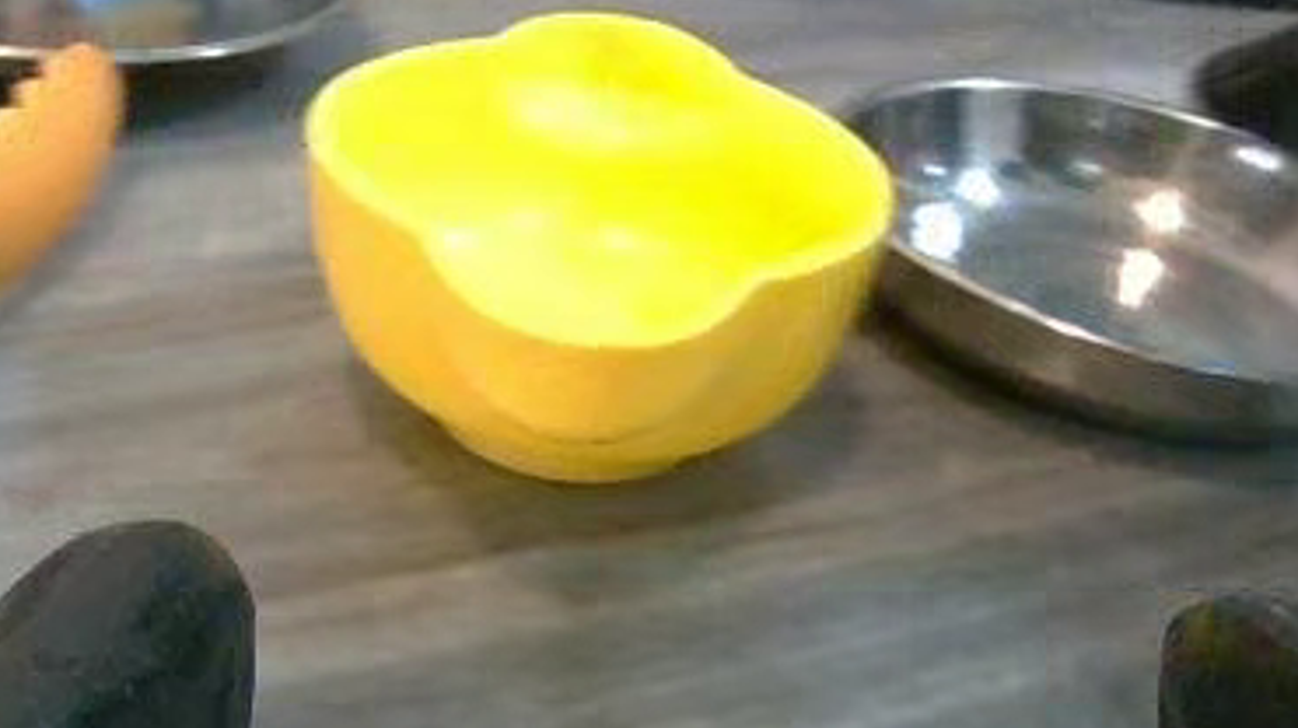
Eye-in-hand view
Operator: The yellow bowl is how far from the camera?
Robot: Roughly 29.8 cm
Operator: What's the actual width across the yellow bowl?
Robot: Roughly 10.9 cm
